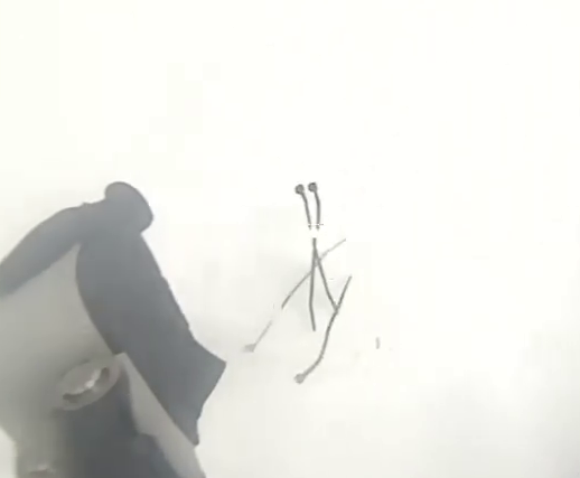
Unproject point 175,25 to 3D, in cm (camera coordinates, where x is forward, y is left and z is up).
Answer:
(31.6, 6.2, 12.8)

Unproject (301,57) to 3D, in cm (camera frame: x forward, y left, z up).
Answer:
(35.5, -1.3, 12.9)

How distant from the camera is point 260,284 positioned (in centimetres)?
31.4

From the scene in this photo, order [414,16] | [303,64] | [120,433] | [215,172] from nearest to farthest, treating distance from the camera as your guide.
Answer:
[120,433], [215,172], [303,64], [414,16]

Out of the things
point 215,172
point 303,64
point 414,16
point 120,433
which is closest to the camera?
point 120,433

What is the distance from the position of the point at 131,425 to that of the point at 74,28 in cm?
26.3

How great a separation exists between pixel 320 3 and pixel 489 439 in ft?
1.216

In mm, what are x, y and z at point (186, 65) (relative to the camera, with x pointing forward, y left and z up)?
(315, 56, 104)

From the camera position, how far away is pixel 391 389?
35.0 centimetres

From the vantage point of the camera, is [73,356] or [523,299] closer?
[73,356]

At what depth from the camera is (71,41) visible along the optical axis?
0.944 feet

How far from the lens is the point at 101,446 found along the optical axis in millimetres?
80

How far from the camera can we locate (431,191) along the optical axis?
40.0 cm

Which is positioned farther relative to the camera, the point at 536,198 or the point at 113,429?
the point at 536,198

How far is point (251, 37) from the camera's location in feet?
1.114

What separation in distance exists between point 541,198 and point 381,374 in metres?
0.276

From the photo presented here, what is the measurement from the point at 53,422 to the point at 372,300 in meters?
0.285

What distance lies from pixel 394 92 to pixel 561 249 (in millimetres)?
261

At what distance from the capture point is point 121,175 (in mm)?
288

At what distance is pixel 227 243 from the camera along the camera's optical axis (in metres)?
0.308

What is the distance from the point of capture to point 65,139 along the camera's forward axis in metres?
0.279

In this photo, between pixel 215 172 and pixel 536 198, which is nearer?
pixel 215 172

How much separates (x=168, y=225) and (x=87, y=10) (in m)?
0.121
